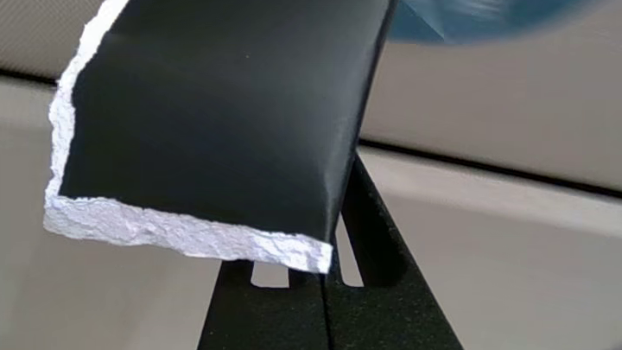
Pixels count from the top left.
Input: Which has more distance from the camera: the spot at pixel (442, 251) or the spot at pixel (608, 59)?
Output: spot at pixel (442, 251)
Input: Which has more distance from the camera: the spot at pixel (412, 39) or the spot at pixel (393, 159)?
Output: spot at pixel (393, 159)
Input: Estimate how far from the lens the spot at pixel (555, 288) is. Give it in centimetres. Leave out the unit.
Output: 27.6
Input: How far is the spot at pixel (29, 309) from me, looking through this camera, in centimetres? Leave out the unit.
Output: 27.9
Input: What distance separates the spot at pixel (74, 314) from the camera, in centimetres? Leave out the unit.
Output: 28.6
